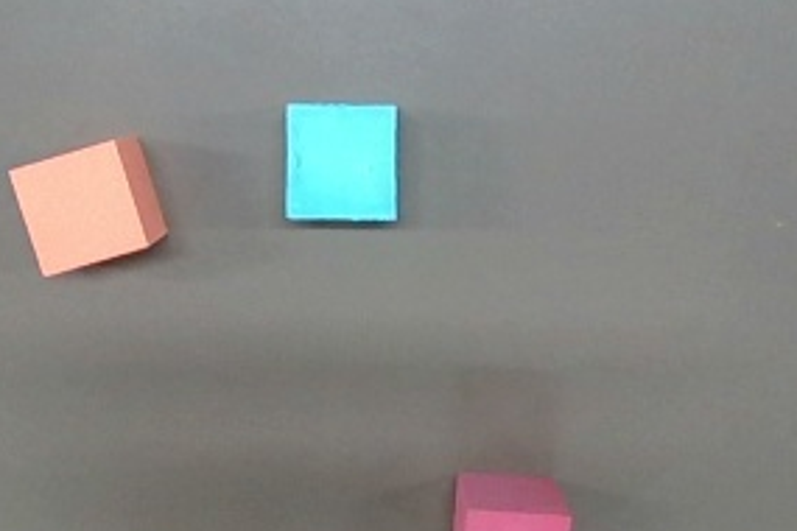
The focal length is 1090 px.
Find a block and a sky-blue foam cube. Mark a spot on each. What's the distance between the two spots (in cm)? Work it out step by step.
Block: at (88, 202), depth ≈ 57.3 cm
Sky-blue foam cube: at (342, 141), depth ≈ 57.2 cm
Offset in the image plane ≈ 13.8 cm
Depth offset = 57.3 - 57.2 = 0.1 cm
Distance = √(offset in the image plane² + depth offset²) = √(13.8² + 0.1²) = 13.8 cm
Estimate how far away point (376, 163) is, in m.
0.573
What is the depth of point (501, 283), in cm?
64.1
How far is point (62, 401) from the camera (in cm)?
64.9
